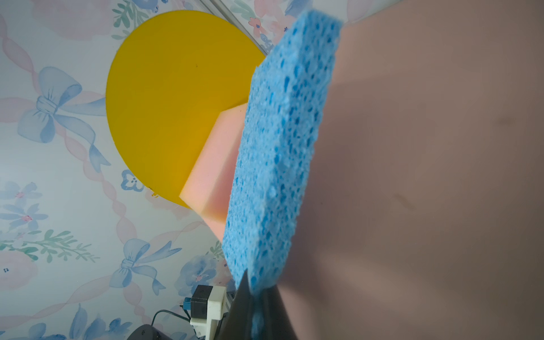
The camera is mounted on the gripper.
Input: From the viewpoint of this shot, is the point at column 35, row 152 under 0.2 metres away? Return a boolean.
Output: False
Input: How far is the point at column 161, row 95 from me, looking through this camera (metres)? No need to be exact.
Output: 0.19 metres
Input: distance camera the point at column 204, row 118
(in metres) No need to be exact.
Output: 0.21 metres
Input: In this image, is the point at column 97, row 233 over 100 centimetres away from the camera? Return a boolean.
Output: False
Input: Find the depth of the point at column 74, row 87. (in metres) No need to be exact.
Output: 0.40 metres
